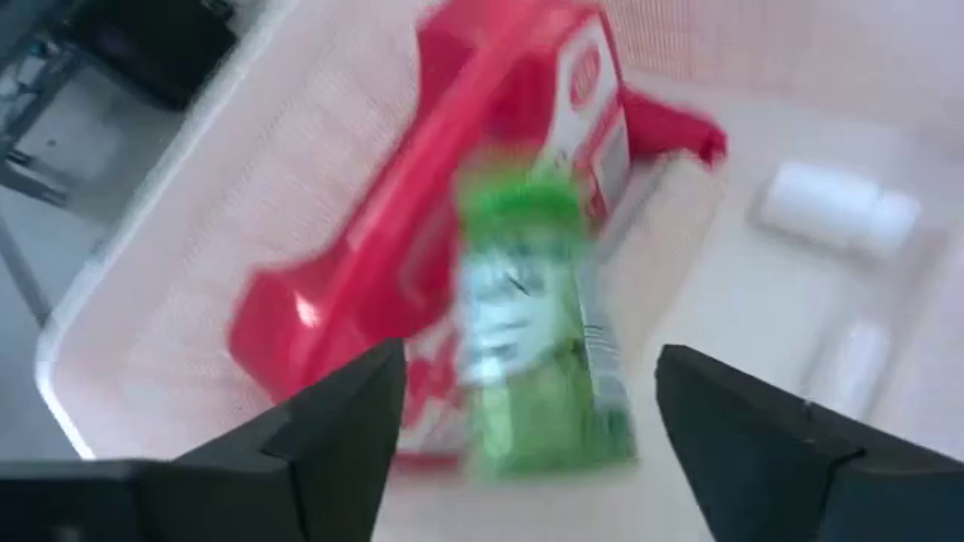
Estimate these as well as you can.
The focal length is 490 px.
The fingertips would draw level with the small white bottle after a forward move of 19.5 centimeters.
The end effector points straight at the red first-aid case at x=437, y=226 after shifting 3.2 centimeters to the left and 0.1 centimeters up.
The along-axis distance from the fingertips to the red first-aid case works out to 11.7 centimeters.
